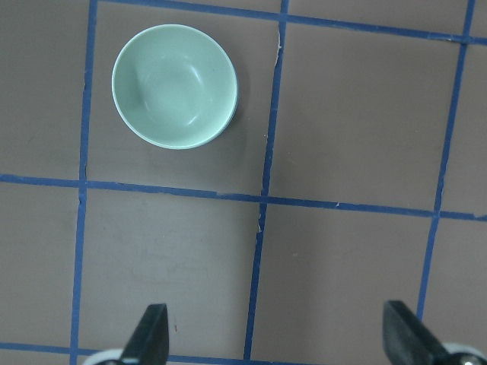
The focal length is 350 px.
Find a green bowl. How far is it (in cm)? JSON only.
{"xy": [175, 85], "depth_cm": 44.6}
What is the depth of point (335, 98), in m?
0.47
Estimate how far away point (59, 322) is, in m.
0.48
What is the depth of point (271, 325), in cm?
49.7
